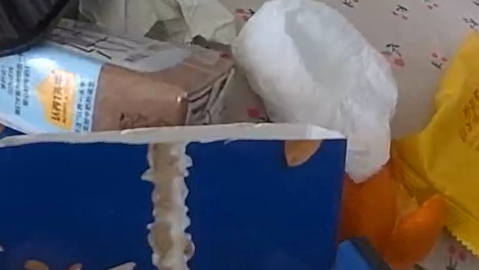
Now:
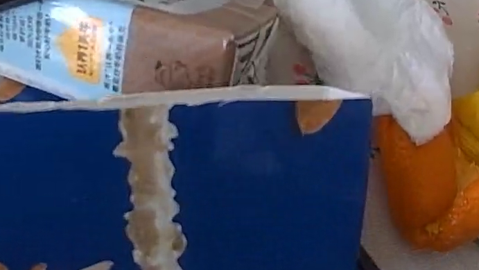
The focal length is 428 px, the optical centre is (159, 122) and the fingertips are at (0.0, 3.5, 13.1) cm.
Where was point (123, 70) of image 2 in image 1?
[92, 119]
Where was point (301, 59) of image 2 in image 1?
[255, 104]
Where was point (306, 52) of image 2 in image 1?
[258, 98]
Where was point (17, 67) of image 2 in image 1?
out of view
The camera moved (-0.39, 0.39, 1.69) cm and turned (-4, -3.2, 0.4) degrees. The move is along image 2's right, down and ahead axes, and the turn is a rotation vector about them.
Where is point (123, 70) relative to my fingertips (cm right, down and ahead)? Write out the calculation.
Same point in image 1: (92, 119)
Lens distortion: small
With the camera's turn undone = (92, 119) rotated by (4, 3.2, -0.4) degrees = (116, 90)
Disparity in y = 90 - 70 = 20 px
Pixels from centre = 90 - 122 = -32 px
Depth = (focal length * move down - pixels from centre * move ahead) / disparity = (428 * 0.39 - (-32) * 1.69) / 20 = (166.92 - (-54.08)) / 20 = 221 / 20 = 11.1 cm
Right of the camera = (x - centre x) * depth / focal length = (123 - 159) * 11.1 / 428 = -0.9 cm
Down from the camera = (y - centre y) * depth / focal length = (70 - 122) * 11.1 / 428 = -1.3 cm
Offset = (right, down, depth) - fingertips = (-0.9, -1.3, 11.1) - (0.0, 3.5, 13.1) = (-0.9, -4.8, -2.0) cm
Between the fingers? no
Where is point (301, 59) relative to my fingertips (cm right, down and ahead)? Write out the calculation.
Same point in image 1: (255, 104)
Lens distortion: too large to triangulate
Depth: about 15.6 cm
Right of the camera: about 5.5 cm
Down from the camera: about -2.4 cm
Offset = (right, down, depth) - fingertips = (5.5, -2.4, 15.6) - (0.0, 3.5, 13.1) = (5.5, -5.9, 2.5) cm
Between the fingers? no
